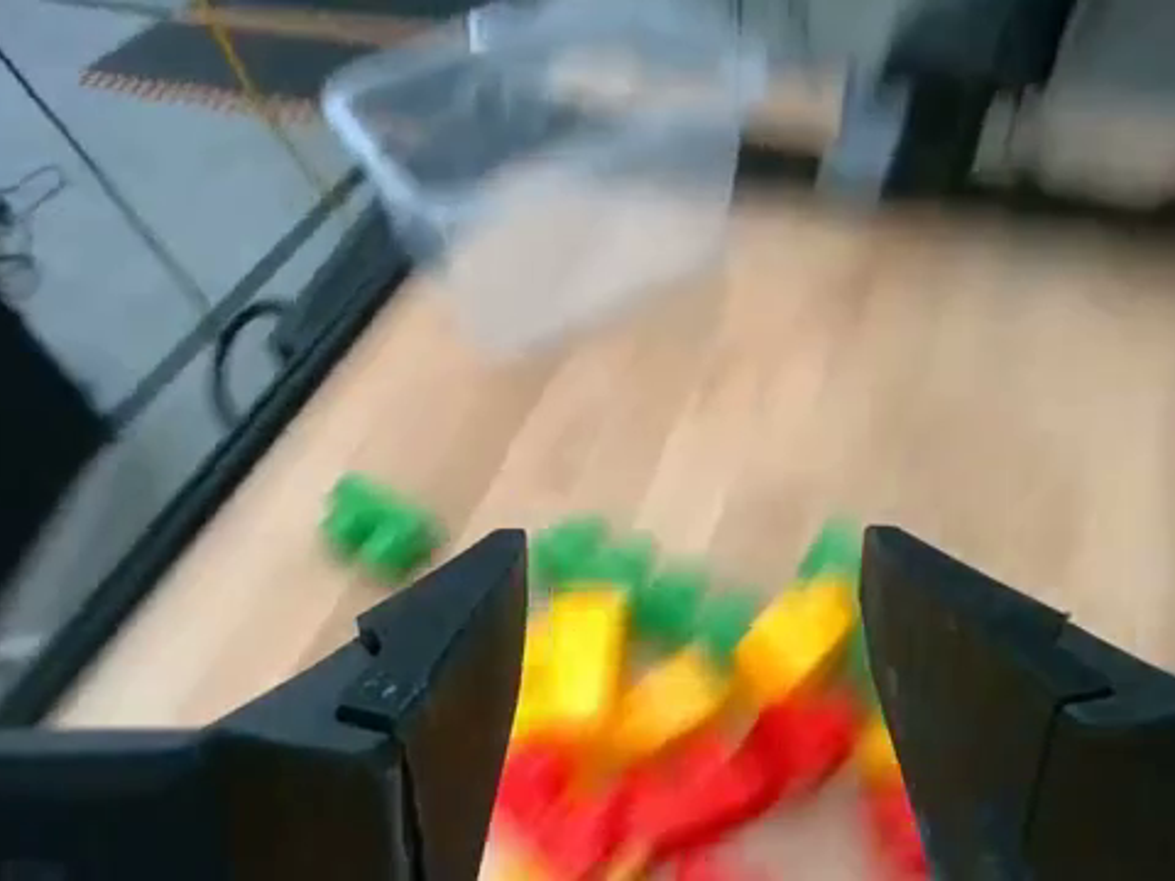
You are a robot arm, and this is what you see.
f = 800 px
To grasp the small yellow block at (676, 696), the gripper must open about 1.3 inches.
A ruler laid along the small yellow block at (676, 696) would read about 2.3 inches.
The distance from the camera to the green block at (835, 549) is 16.6 inches.
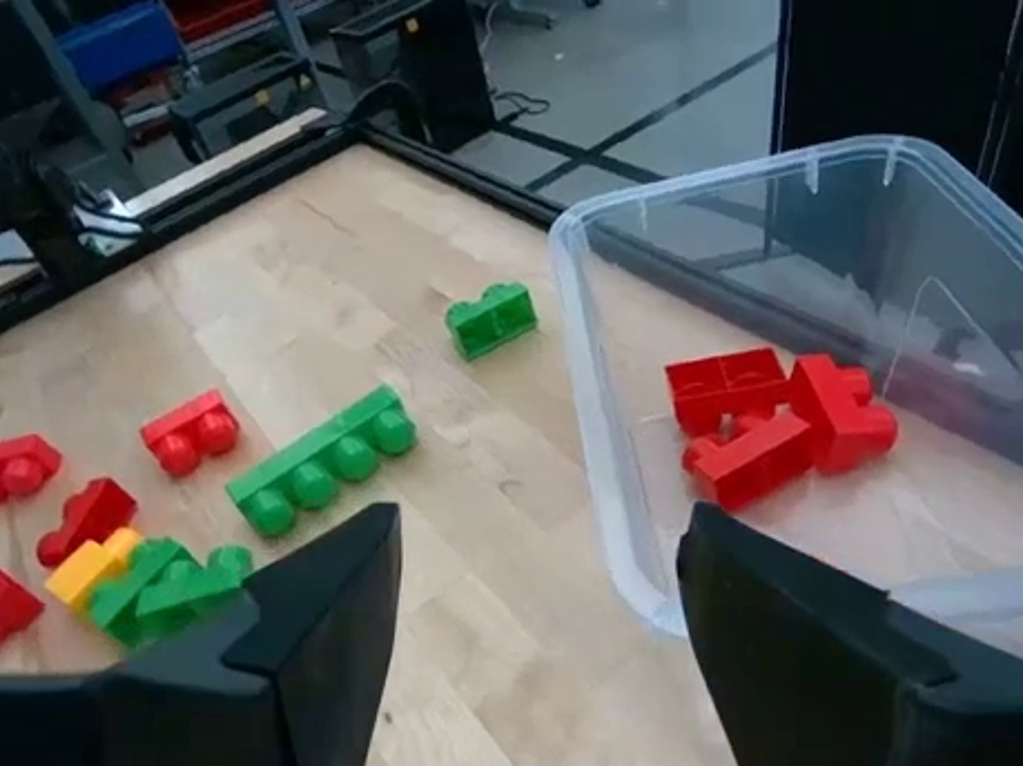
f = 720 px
To grasp the green block at (288, 482), the gripper must open about 1.5 inches.
A ruler laid along the green block at (288, 482) would read about 4.7 inches.
The distance from the camera to the green block at (288, 482) is 18.2 inches.
